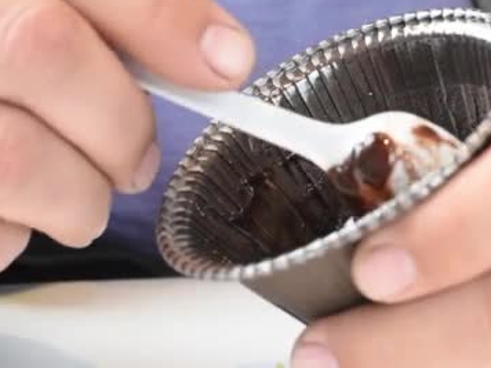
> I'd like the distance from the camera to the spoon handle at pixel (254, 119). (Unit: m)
0.298 meters
